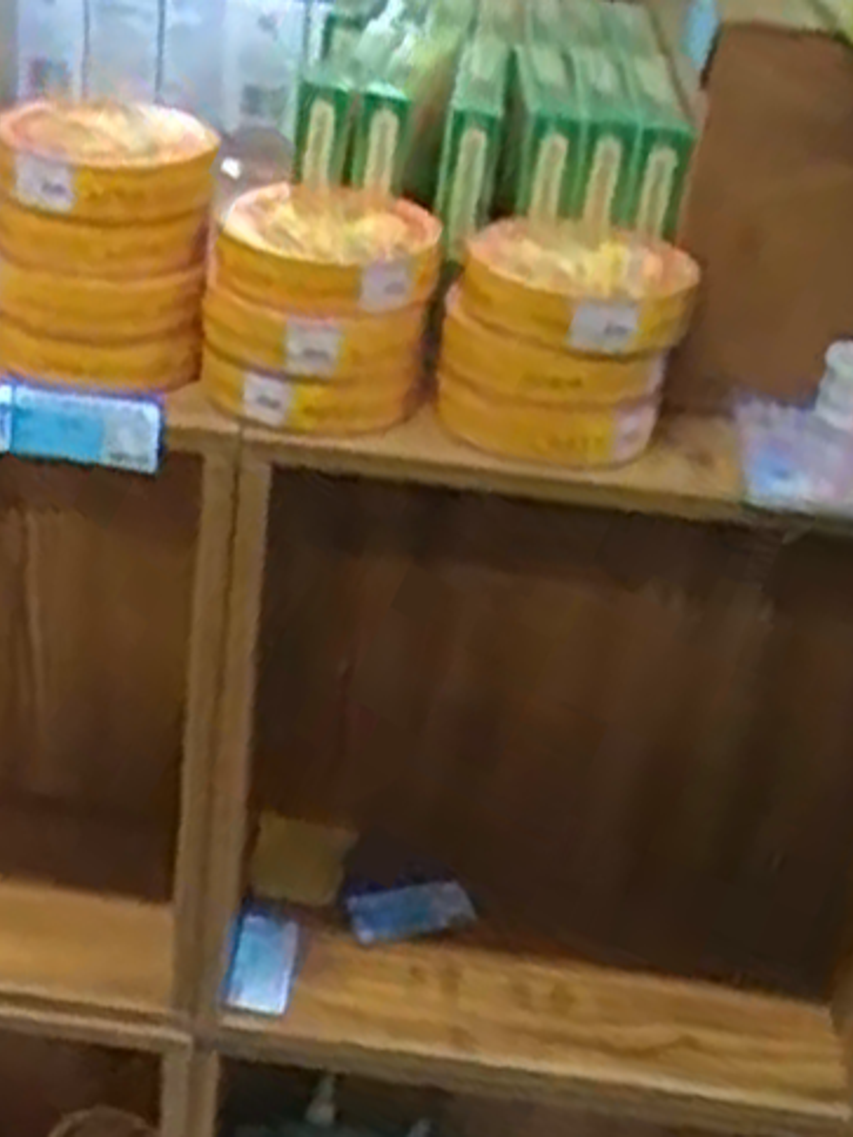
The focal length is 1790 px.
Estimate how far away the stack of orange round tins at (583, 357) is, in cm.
89.8
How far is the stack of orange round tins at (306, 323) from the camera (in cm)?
92.2
